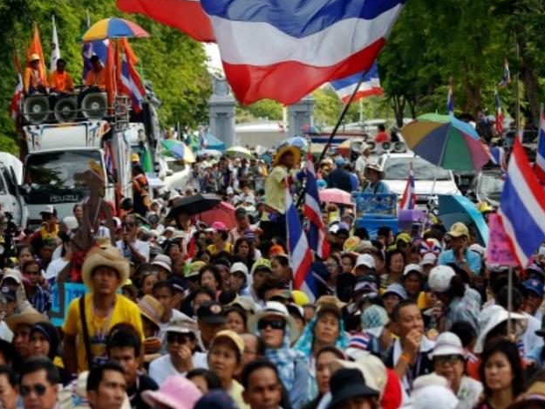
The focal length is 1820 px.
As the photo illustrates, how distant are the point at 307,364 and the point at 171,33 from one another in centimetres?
5538

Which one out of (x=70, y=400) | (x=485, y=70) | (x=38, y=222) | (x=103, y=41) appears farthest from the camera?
(x=485, y=70)

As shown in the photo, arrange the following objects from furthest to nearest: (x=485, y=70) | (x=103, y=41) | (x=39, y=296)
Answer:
(x=485, y=70) → (x=103, y=41) → (x=39, y=296)

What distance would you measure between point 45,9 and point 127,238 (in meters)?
20.8

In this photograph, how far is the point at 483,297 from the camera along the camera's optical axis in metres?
17.3

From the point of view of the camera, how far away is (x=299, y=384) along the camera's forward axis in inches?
416

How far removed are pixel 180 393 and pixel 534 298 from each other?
21.7 ft

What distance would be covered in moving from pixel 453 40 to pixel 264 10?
2667 centimetres

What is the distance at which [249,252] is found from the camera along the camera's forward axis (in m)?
19.7

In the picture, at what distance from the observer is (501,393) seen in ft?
31.7

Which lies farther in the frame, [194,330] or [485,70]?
[485,70]

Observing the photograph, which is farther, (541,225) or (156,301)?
(156,301)

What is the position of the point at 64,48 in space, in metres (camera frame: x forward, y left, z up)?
(43.37, 4.96, 3.71)

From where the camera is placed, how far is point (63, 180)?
3078 cm

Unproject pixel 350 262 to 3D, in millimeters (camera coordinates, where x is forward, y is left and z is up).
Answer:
(17931, -773, -576)

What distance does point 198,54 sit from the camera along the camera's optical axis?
70.7m

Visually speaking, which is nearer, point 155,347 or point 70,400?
point 70,400

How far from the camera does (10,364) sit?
431 inches

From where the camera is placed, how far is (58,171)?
30965 mm

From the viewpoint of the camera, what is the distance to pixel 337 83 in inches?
814

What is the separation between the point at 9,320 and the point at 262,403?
3.90 m

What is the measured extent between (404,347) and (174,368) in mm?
1423

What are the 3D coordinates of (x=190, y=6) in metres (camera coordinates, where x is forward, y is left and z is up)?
(15.98, 0.72, 1.74)
